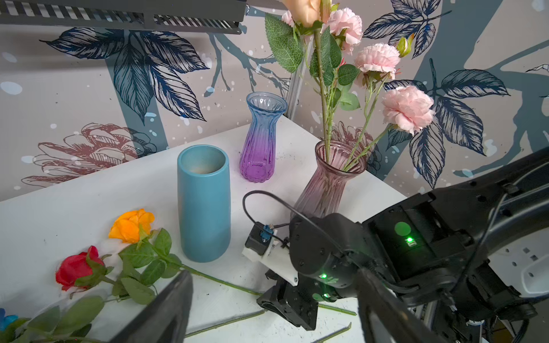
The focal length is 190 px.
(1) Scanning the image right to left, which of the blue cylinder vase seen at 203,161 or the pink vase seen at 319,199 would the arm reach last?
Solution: the blue cylinder vase
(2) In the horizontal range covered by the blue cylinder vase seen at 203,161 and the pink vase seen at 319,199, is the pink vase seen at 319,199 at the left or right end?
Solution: right
